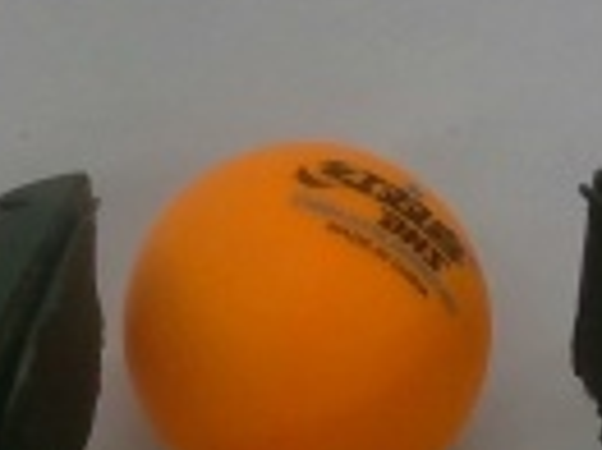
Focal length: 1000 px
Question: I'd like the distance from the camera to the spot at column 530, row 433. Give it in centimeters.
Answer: 13.1 centimeters

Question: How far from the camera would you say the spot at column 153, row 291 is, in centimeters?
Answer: 10.1 centimeters

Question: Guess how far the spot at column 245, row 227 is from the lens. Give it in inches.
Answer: 3.9 inches

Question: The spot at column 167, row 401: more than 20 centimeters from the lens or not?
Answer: no

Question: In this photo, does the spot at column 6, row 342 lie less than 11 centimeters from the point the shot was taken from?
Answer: yes

